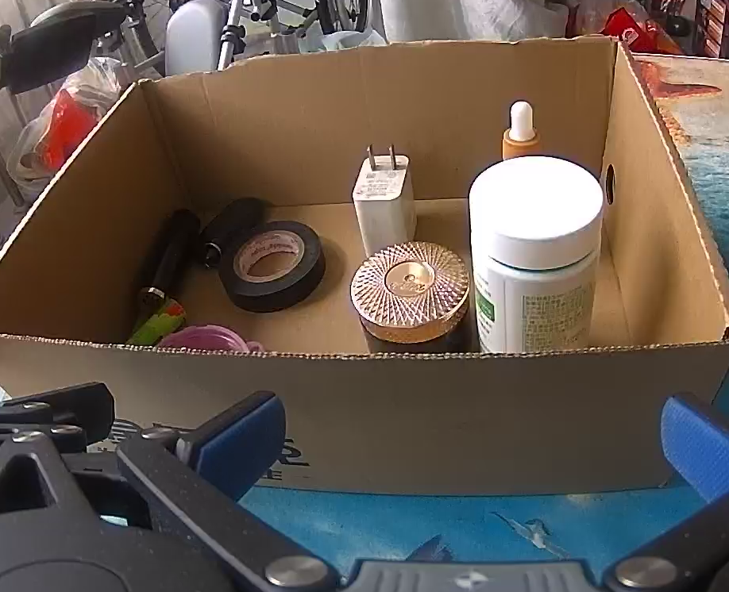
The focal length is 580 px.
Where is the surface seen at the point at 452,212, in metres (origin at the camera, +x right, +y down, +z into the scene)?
(0.055, -0.053, 0.370)

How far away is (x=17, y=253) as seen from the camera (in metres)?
0.259

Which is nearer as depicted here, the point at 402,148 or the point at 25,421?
the point at 25,421

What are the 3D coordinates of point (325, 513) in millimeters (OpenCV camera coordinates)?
(-20, 97, 252)

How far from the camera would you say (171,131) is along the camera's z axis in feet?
1.246

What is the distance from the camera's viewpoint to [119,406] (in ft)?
0.655

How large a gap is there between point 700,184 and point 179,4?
68.73 inches

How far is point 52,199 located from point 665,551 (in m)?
0.316

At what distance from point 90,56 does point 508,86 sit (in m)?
1.142

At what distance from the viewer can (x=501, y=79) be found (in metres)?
0.316

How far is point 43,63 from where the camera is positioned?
0.975m

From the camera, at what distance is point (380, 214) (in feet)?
1.059

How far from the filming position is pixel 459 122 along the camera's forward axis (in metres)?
0.341

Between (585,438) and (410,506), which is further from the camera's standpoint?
(410,506)

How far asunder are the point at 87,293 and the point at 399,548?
0.220m

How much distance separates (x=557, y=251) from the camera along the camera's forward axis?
0.607 feet

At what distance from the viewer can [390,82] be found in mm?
331

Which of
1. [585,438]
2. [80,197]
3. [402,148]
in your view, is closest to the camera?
[585,438]

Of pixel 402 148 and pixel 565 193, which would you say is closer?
pixel 565 193

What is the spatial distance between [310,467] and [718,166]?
1.139 feet

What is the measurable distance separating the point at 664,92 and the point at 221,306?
0.399 meters

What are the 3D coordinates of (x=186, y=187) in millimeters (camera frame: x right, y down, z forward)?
(-130, -75, 410)

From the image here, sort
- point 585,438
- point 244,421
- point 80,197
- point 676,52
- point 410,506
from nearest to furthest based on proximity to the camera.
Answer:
point 244,421 < point 585,438 < point 410,506 < point 80,197 < point 676,52
